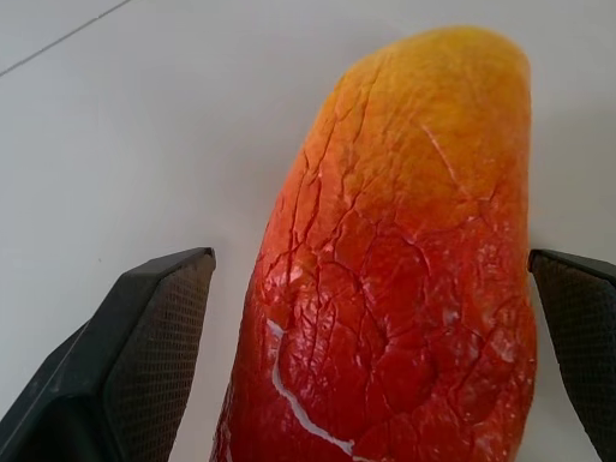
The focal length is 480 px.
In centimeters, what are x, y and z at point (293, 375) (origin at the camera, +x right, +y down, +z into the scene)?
(-0.2, 2.0, 6.4)

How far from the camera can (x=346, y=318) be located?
6.7 centimetres

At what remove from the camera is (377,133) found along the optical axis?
0.257 feet

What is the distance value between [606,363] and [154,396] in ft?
0.224

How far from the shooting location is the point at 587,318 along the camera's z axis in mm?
74

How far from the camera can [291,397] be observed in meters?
0.063

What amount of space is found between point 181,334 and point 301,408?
0.029 metres

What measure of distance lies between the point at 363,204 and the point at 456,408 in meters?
0.032

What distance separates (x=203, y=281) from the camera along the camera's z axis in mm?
97

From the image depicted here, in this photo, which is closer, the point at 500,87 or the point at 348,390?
the point at 348,390

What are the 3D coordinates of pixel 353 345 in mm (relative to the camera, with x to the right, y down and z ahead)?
(6, 16, 65)

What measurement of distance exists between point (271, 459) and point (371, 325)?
2.2 centimetres

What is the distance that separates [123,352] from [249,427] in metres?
0.020

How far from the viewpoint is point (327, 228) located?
0.073 m

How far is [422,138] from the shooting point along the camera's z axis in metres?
0.076

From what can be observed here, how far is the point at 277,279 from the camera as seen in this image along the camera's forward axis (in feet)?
0.236

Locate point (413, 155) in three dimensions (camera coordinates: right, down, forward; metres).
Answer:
(0.017, -0.012, 0.075)

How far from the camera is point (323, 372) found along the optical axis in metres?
0.064

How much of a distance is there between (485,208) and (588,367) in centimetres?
3.2
